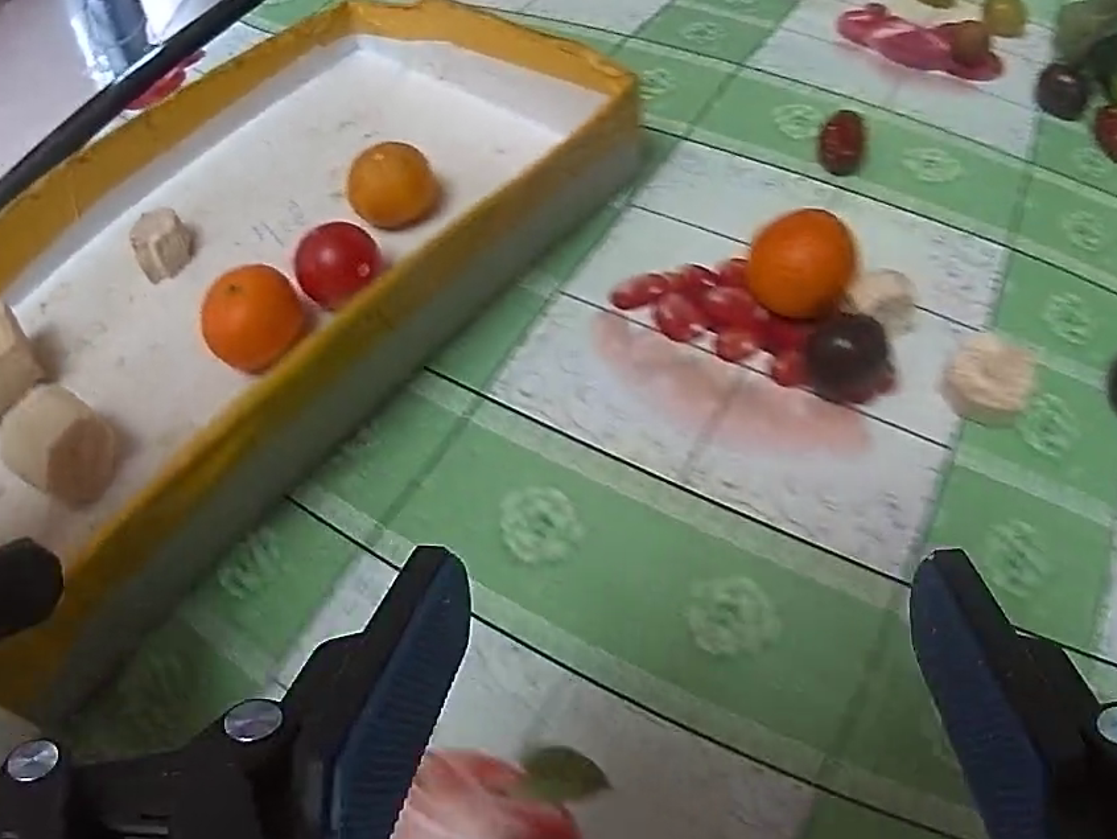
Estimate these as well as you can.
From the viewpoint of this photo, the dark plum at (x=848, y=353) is 22.9 centimetres away.
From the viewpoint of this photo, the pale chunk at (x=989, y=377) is 23.0 centimetres away.
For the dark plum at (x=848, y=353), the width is 2.5 centimetres.
